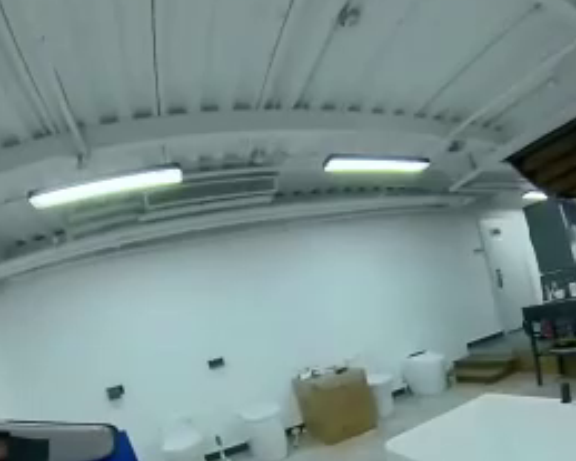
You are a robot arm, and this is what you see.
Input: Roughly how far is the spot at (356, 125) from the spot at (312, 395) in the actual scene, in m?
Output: ~2.53m
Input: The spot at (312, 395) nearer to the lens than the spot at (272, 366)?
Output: Yep
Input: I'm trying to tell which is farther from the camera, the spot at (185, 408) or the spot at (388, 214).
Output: The spot at (388, 214)
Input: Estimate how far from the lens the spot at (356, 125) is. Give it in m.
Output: ~2.99m
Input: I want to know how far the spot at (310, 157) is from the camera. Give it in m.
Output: ~3.69m
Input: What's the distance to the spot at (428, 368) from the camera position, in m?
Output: ~3.58m
